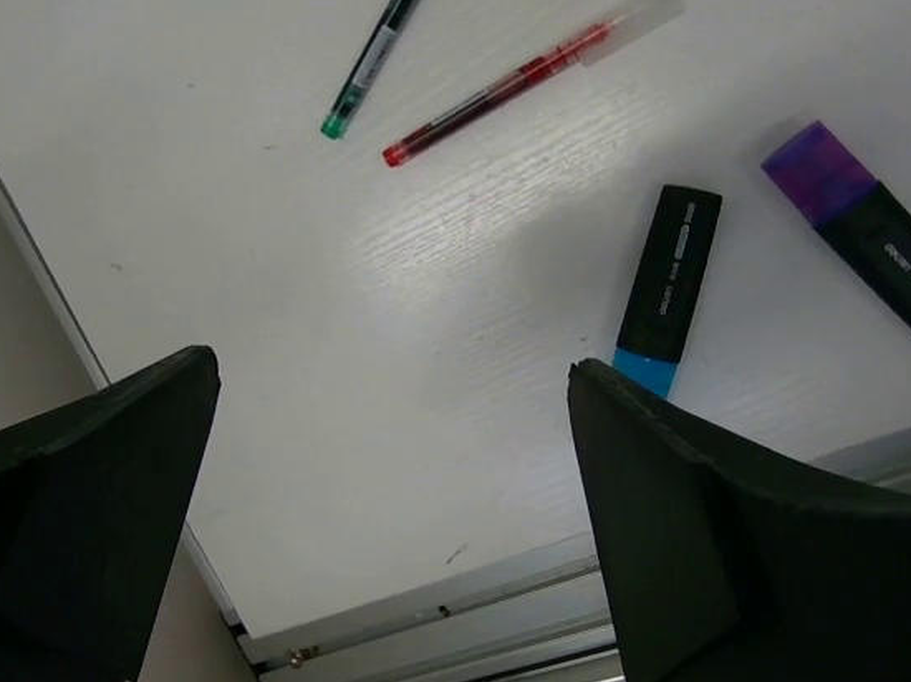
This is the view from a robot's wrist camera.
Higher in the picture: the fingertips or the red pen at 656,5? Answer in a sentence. The red pen at 656,5 is higher in the picture.
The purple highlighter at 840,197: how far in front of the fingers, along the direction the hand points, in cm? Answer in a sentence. The along-axis distance from the fingertips to the purple highlighter at 840,197 works out to 10.2 centimeters.
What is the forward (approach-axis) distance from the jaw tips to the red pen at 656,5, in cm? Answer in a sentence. The gripper's remaining advance to be level with the red pen at 656,5 is 17.9 centimeters.
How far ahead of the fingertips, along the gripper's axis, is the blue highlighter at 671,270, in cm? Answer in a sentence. The fingertips would draw level with the blue highlighter at 671,270 after a forward move of 9.8 centimeters.
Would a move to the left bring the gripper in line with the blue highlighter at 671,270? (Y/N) N.
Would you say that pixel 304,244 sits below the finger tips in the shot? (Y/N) N.
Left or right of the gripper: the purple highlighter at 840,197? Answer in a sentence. To center on the purple highlighter at 840,197, the arm must translate right.
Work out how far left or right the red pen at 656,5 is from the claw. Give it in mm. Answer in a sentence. Relative to the jaws, the side-to-side position of the red pen at 656,5 is 103 millimeters to the right.
